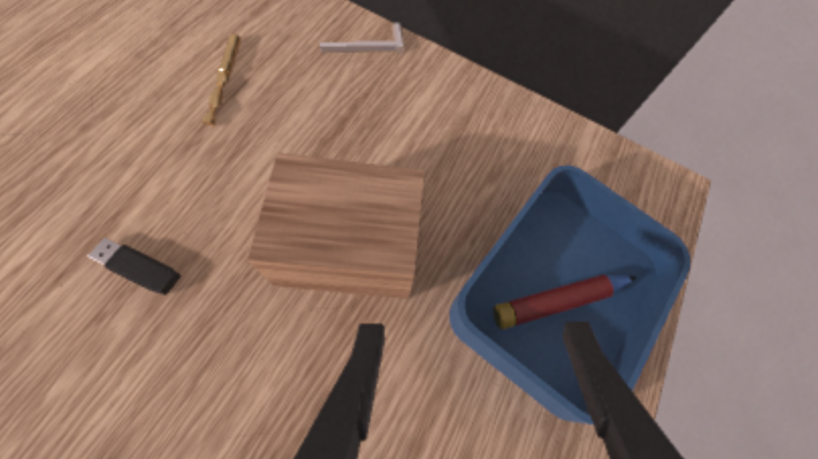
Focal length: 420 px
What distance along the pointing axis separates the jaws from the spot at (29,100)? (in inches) 6.0 inches
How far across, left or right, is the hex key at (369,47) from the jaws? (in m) Left 0.067 meters
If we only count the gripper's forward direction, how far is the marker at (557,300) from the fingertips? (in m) 0.077 meters
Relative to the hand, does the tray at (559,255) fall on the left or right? Right
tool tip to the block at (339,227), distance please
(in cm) 8.9 centimeters
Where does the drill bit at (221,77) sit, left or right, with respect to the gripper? Left
